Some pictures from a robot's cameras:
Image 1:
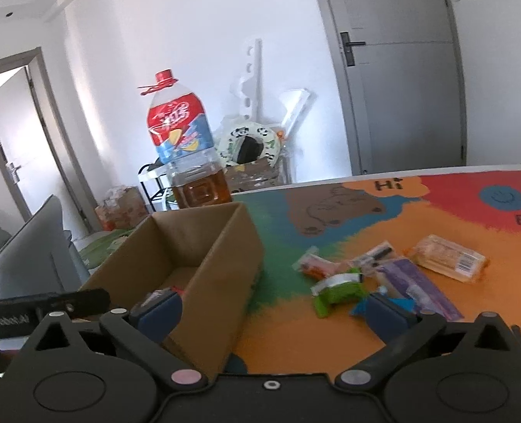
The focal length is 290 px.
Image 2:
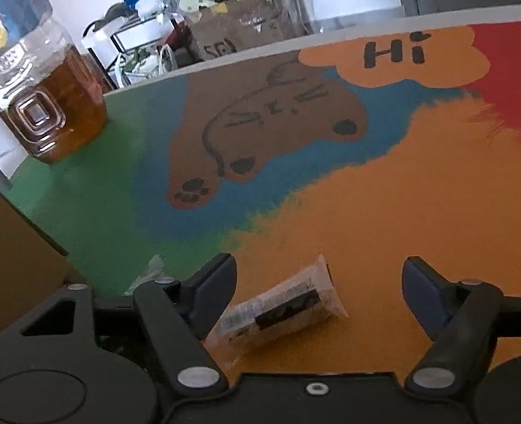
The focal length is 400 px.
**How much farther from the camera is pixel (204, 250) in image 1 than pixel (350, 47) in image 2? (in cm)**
8.2 centimeters

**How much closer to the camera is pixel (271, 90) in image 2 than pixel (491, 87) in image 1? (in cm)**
74.8 centimeters

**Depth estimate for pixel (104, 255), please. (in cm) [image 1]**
217.2 centimeters

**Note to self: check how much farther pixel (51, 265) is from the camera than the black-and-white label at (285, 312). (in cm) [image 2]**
5.3 centimeters

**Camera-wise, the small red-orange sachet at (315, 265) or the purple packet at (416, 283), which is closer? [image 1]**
the purple packet

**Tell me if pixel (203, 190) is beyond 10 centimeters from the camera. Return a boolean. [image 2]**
true

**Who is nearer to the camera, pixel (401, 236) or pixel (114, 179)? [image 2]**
pixel (401, 236)

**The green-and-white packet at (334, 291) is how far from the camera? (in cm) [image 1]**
28.9 centimeters

